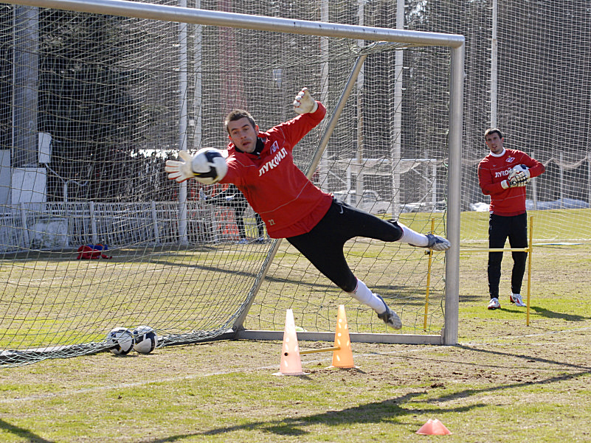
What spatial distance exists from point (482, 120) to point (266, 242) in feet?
86.9

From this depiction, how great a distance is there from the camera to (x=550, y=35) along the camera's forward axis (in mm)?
40589

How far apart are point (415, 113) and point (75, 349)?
18.1 feet

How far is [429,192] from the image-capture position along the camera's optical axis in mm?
20174

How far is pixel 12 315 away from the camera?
20.0 metres

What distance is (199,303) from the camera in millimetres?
19139

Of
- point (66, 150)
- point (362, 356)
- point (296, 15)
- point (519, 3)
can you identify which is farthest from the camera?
point (519, 3)

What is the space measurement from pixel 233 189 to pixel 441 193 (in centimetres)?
306

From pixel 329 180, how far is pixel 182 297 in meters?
2.95

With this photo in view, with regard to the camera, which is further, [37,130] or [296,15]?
[296,15]

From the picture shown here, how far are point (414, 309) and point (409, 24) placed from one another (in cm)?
2391

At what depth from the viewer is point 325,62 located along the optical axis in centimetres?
1754

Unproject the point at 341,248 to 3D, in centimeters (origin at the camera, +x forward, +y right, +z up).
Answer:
(1279, 37, -22)

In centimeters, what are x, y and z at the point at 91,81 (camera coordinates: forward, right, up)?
(1860, -243, 167)

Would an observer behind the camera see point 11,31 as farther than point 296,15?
No

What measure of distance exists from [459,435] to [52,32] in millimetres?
10100

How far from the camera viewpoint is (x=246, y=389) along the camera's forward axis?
39.2 feet

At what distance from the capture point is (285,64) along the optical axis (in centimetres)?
1816

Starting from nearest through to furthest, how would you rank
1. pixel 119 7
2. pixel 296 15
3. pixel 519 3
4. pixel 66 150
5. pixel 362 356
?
pixel 119 7 < pixel 362 356 < pixel 66 150 < pixel 296 15 < pixel 519 3

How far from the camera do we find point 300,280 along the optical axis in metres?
27.0

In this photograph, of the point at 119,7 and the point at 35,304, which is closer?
the point at 119,7

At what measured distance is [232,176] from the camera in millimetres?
11181

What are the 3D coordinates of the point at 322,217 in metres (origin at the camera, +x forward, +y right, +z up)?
(12.69, 0.22, 0.04)
